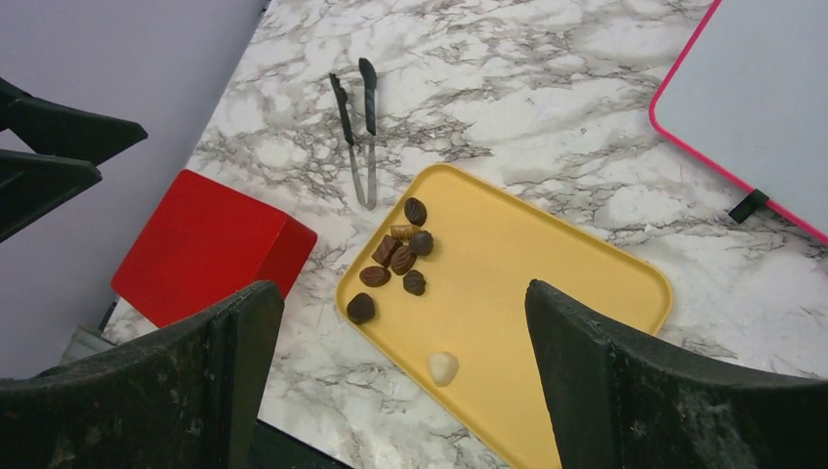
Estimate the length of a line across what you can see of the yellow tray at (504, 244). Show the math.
Actual span ≈ 22.2 cm
Opposite edges: (433, 395), (560, 219)
Span in the image = √((560 − 433)² + (395 − 219)²) = 217 px
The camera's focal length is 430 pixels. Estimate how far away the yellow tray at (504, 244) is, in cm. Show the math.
Distance from the camera = focal length × actual span ÷ span in the image = 430 × 22.2 ÷ 217 = 44.0 cm
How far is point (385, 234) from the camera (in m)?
0.513
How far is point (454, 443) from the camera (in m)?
0.407
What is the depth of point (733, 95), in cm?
36.0
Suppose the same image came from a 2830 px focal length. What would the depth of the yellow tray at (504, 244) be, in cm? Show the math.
Distance from the camera = focal length × actual span ÷ span in the image = 2830 × 22.2 ÷ 217 = 289.5 cm
